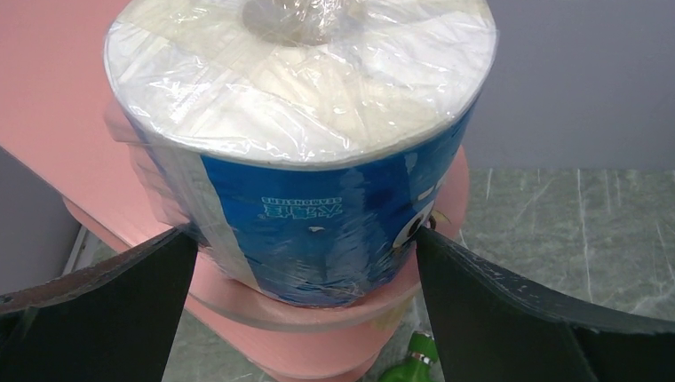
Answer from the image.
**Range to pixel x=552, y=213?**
619 millimetres

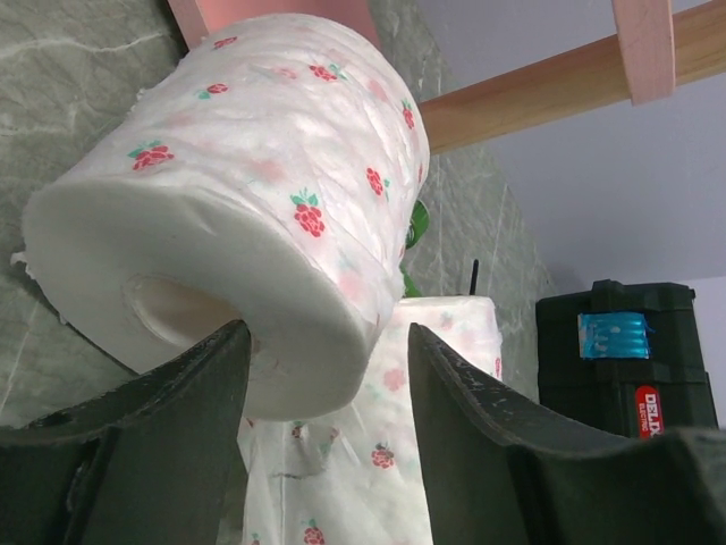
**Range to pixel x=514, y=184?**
744 millimetres

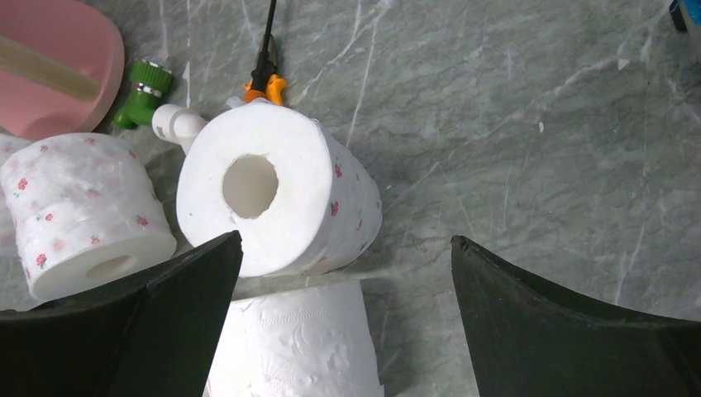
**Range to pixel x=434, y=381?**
275 millimetres

